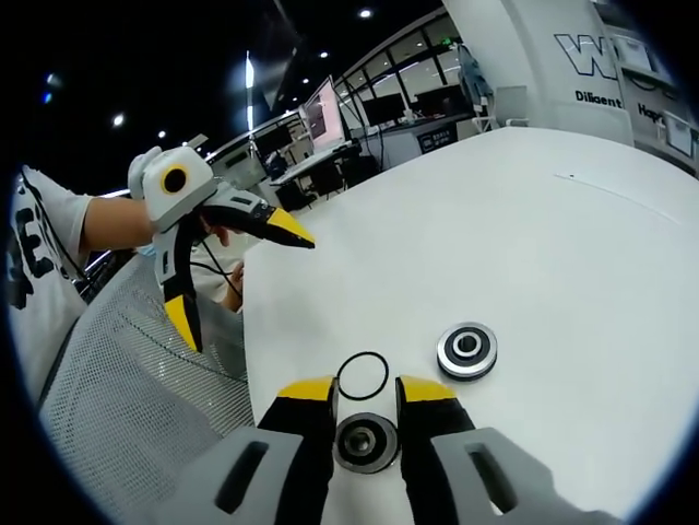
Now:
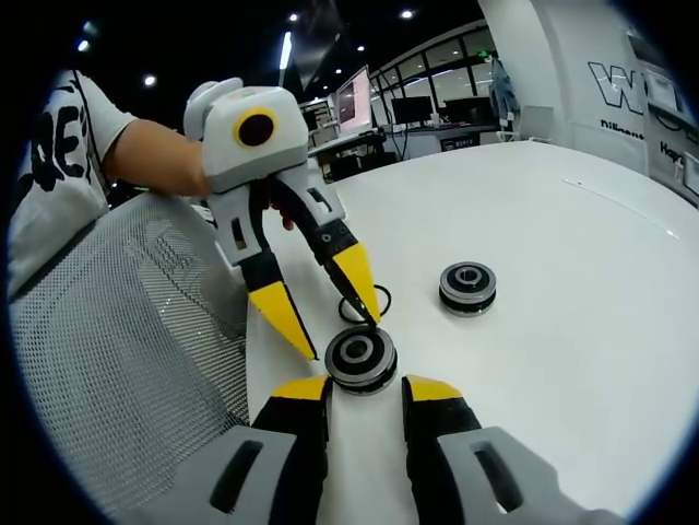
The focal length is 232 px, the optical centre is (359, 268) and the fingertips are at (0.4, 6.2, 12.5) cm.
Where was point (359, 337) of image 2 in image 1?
[362, 428]
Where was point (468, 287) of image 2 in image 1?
[466, 359]
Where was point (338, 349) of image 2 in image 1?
[342, 439]
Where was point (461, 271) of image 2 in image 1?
[458, 339]
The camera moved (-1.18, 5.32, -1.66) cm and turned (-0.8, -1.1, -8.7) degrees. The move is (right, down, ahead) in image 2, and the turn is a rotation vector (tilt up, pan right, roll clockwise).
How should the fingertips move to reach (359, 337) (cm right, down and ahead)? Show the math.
Same point in image 1: (362, 428)
Lens distortion: too large to triangulate
Estimated depth ≈ 13.2 cm
Right of the camera ≈ 0.0 cm
Down from the camera ≈ 4.1 cm
From the fingertips = (right, down, depth) - fingertips = (0.0, 4.1, 13.2) - (0.4, 6.2, 12.5) = (-0.4, -2.1, 0.7) cm
Between the fingers? no
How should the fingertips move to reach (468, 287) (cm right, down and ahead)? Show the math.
Same point in image 1: (466, 359)
Lens distortion: too large to triangulate
Estimated depth ≈ 14.3 cm
Right of the camera ≈ 7.3 cm
Down from the camera ≈ 1.3 cm
From the fingertips = (right, down, depth) - fingertips = (7.3, 1.3, 14.3) - (0.4, 6.2, 12.5) = (6.9, -4.9, 1.8) cm
Between the fingers? no
